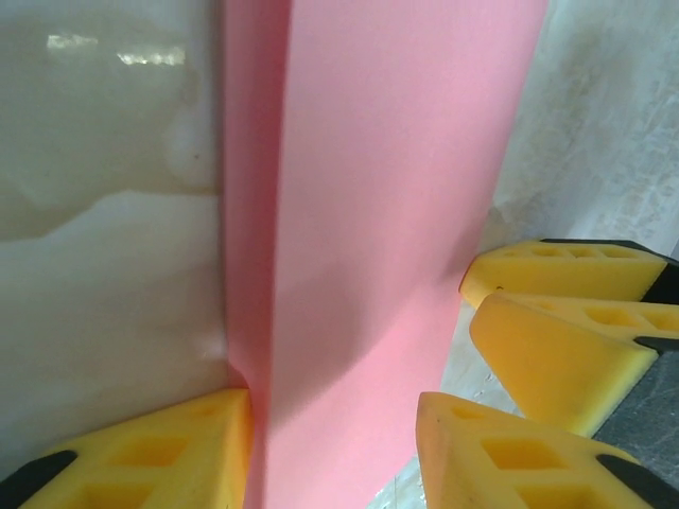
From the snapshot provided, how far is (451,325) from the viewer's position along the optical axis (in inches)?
5.98

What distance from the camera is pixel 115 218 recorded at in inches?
2.37

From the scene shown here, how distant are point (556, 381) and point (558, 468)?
3.9 centimetres

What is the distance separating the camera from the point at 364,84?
0.077m

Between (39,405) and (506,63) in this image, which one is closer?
(39,405)

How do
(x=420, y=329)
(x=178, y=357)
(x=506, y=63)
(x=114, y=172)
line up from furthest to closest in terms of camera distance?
(x=420, y=329) > (x=506, y=63) > (x=178, y=357) > (x=114, y=172)

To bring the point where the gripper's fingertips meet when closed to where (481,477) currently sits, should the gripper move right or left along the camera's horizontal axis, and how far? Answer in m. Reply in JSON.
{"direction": "right", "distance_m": 0.020}

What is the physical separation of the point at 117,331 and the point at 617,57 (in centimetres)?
18.7

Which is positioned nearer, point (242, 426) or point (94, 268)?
point (94, 268)

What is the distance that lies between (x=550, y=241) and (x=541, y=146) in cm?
3.8

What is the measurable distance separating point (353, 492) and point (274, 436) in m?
0.070

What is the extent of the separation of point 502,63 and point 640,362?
0.251ft

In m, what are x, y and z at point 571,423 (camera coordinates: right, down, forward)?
(0.054, 0.037, 0.093)

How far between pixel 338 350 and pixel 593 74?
134 millimetres

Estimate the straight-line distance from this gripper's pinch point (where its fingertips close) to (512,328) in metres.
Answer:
0.050

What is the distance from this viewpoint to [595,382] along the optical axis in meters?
0.086

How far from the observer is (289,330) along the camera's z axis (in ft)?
0.289

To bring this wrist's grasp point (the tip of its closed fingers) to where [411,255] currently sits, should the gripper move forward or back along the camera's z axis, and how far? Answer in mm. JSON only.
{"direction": "forward", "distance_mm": 18}

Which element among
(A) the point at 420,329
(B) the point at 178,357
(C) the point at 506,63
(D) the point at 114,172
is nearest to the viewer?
(D) the point at 114,172

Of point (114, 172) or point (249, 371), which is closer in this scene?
point (114, 172)

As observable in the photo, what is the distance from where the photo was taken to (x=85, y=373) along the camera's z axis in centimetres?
6.7

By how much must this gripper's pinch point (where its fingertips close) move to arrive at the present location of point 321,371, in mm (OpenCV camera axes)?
(-3, -6, 9)

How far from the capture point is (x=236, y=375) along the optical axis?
8.9 cm

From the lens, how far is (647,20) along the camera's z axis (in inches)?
6.25

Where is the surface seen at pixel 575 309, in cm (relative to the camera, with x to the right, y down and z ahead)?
(5.8, 1.2, 9.9)

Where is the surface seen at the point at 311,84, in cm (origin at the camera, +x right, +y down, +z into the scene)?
(-0.4, -2.9, 6.9)

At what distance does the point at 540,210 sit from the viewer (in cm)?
16.5
